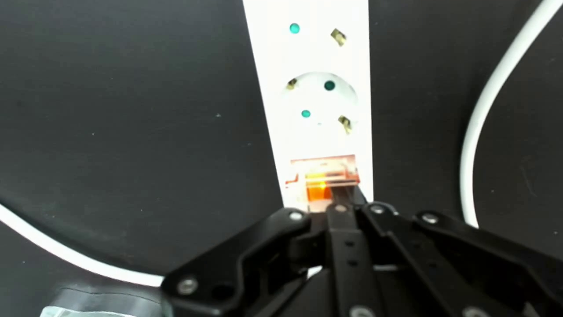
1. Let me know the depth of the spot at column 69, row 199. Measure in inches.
9.8 inches.
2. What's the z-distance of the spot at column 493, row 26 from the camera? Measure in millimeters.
157 millimeters.
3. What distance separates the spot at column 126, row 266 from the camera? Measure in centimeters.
28.2 centimeters.
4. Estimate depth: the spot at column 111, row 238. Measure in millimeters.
267 millimeters.
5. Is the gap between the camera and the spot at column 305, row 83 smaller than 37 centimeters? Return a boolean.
True
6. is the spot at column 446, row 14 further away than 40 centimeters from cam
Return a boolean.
False
